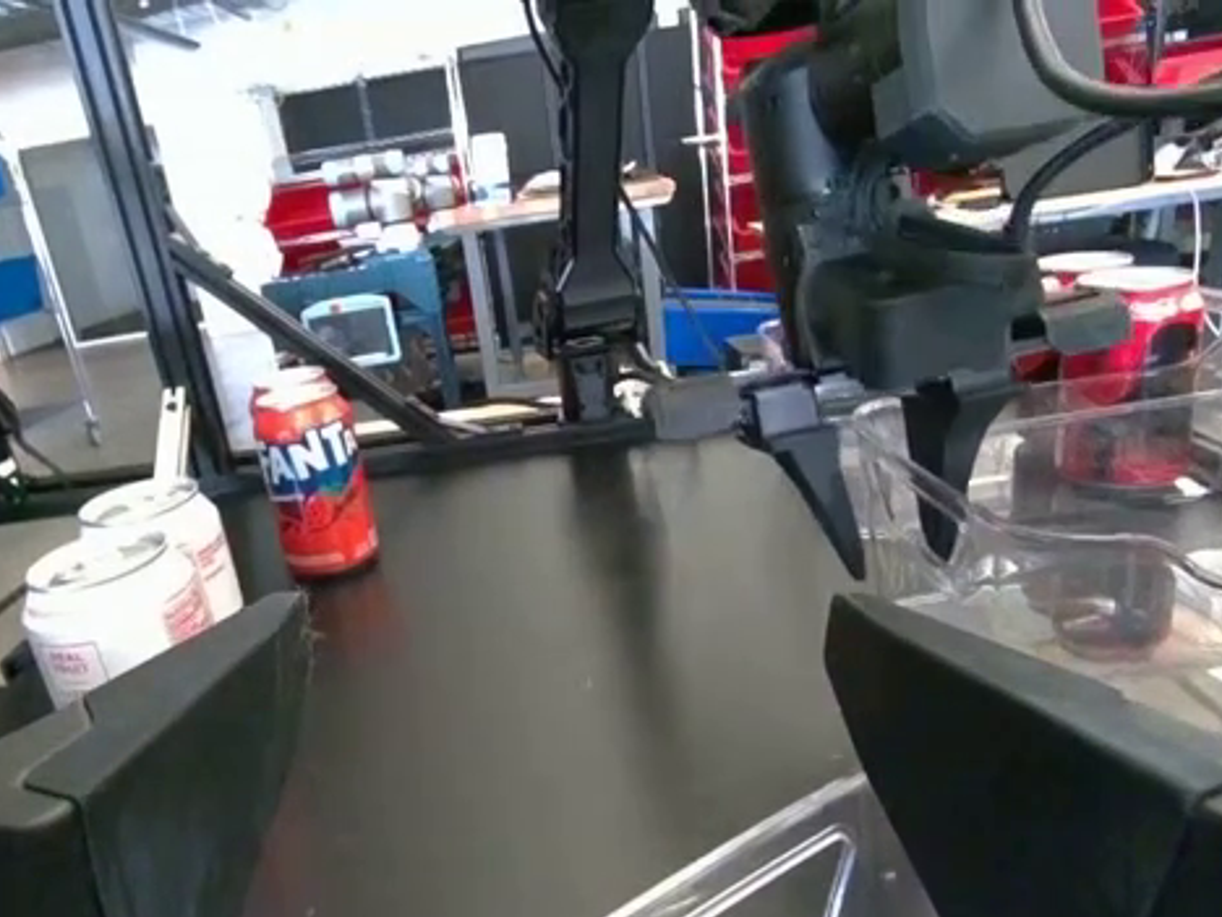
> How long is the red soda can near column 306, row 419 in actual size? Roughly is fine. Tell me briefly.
Maybe 12 cm.
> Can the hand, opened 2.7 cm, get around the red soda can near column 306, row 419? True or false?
False
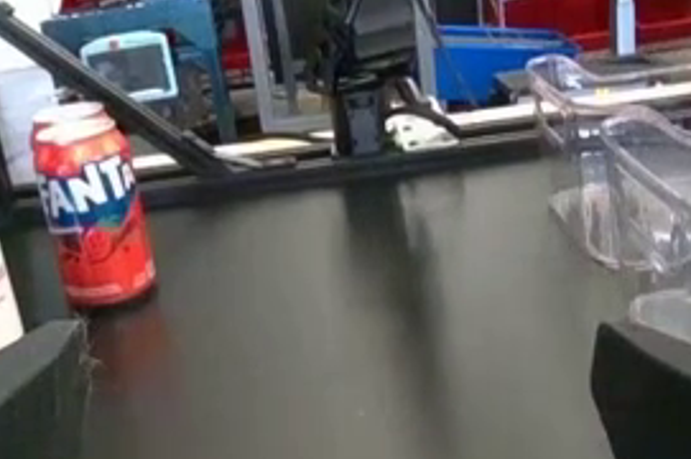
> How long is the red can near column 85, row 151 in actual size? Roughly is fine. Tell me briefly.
Maybe 12 cm.
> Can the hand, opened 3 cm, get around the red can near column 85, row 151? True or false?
False
